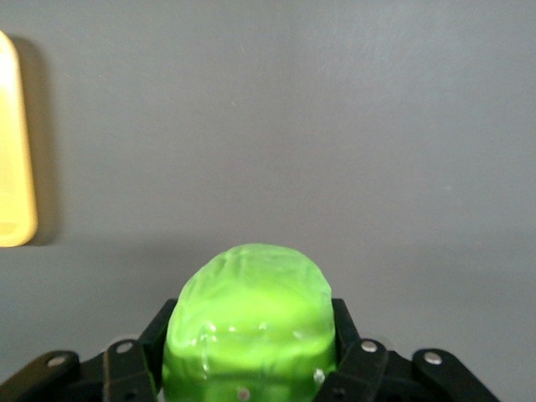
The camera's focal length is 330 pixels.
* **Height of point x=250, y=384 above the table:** 31.1cm
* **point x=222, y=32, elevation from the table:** 0.0cm
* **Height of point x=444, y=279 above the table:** 0.0cm
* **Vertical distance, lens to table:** 41.7cm
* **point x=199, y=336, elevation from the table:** 30.3cm
